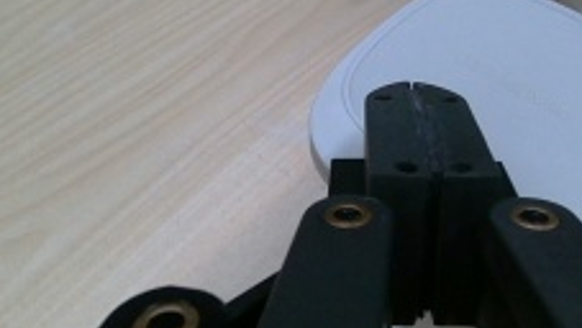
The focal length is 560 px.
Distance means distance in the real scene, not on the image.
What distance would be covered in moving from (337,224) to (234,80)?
0.733 feet

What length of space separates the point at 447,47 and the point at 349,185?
0.175 ft

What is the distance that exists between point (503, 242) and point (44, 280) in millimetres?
203

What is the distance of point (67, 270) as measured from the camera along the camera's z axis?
23.0 centimetres

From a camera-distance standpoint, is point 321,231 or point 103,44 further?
point 103,44

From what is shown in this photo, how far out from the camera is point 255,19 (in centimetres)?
31.7

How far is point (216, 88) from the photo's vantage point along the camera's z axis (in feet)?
0.938

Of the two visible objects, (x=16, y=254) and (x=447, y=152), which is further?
(x=16, y=254)

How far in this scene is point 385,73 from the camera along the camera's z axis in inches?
4.92

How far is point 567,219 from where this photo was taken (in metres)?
0.070

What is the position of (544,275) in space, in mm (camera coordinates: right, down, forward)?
(29, 13, 60)

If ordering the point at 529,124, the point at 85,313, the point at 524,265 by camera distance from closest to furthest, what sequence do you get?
the point at 524,265
the point at 529,124
the point at 85,313

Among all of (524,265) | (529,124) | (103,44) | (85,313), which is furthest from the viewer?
(103,44)

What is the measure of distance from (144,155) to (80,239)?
0.046m

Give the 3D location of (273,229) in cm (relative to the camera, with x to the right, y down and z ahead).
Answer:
(-0.6, 2.7, 23.7)

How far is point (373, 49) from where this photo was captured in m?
0.131

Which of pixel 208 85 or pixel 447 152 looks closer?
pixel 447 152

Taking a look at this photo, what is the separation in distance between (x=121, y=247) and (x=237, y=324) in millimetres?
177

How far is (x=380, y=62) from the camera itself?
0.127m

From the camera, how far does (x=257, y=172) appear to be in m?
0.254

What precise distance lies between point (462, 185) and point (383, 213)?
14mm

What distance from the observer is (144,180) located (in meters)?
0.254

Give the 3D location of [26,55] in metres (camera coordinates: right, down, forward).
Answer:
(-0.134, -0.057, 0.304)
